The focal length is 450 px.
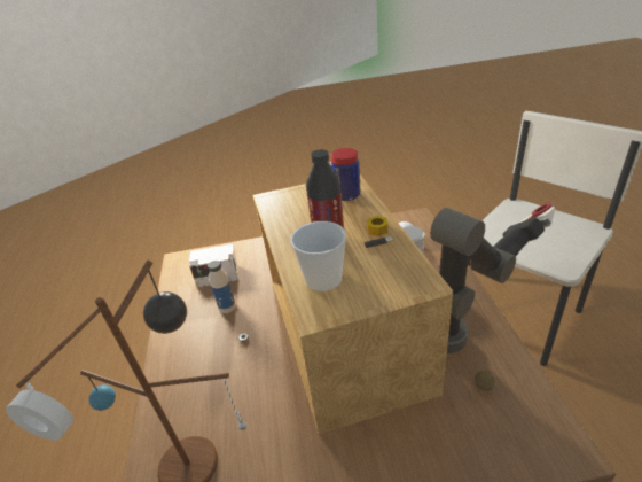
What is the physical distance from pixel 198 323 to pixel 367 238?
504mm

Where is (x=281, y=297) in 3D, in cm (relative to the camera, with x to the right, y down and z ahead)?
(-9.9, 14.4, 113.4)

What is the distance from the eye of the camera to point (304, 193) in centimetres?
103.5

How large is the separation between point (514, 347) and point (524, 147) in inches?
45.10

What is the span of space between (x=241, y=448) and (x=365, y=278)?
395 mm

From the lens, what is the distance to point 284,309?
1099 mm

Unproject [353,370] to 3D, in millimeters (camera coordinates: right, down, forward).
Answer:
(56, 219, 758)

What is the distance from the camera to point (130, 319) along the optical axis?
89.94 inches

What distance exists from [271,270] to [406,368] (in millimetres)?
486

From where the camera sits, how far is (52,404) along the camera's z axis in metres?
0.482

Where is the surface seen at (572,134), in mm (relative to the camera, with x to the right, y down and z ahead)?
(942, -396, 1688)

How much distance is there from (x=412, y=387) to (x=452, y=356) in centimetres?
16.2

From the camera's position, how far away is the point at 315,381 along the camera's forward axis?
748 millimetres

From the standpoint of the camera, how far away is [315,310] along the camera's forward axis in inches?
28.46

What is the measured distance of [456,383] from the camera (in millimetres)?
895

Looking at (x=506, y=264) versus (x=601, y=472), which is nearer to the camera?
(x=601, y=472)

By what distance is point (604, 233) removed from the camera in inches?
68.20

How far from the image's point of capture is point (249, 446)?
2.724 feet

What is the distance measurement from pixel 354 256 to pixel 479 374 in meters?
0.339
